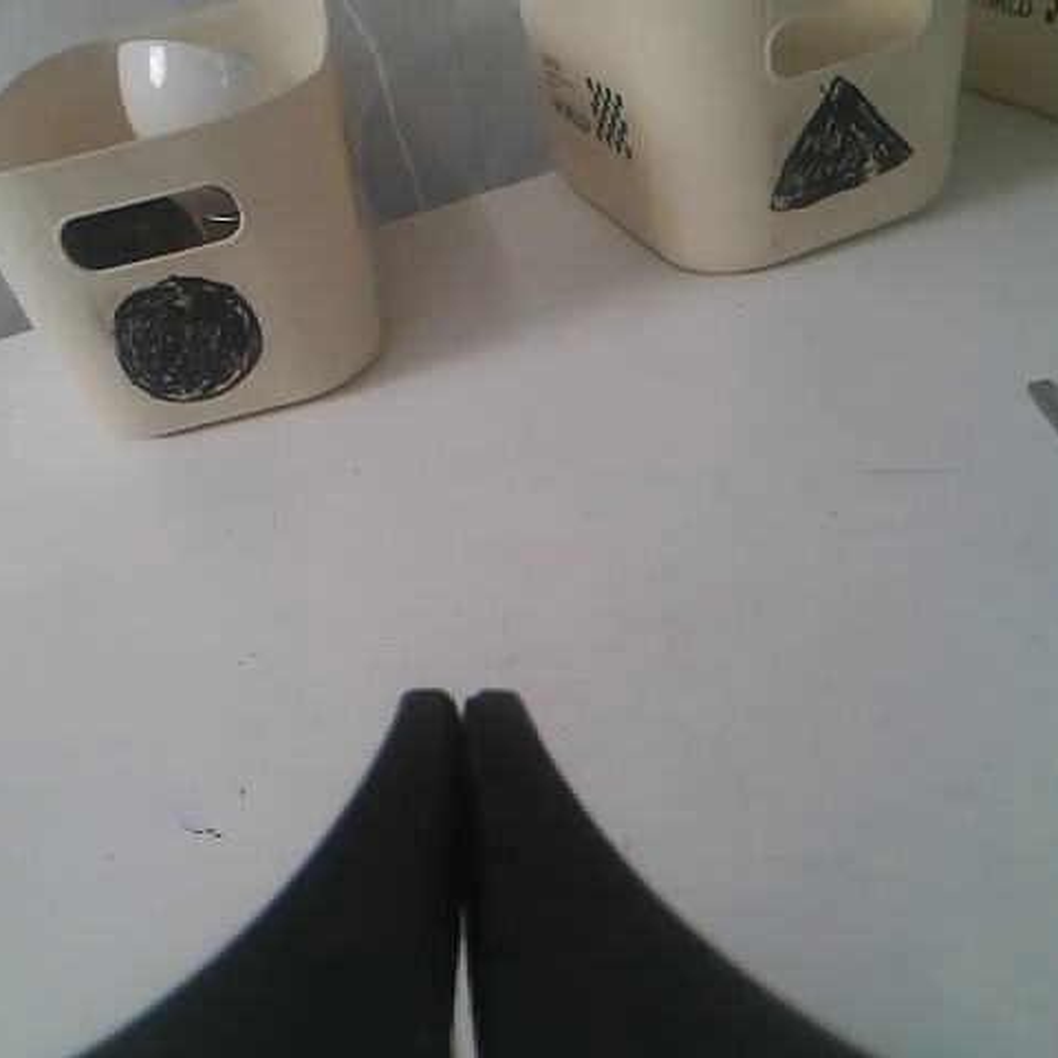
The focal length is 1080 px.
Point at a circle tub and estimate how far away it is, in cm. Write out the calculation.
Location: (164, 243)
Opposite edges: (3, 274), (354, 178)
Size in pixels = √((354 − 3)² + (274 − 178)²) = 364 px
Actual size ≈ 15.8 cm
Depth = focal length × actual size ÷ size in pixels = 1080 × 15.8 ÷ 364 = 46.9 cm
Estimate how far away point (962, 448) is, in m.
0.386
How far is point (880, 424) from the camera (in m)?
0.410
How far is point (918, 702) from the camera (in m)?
0.298
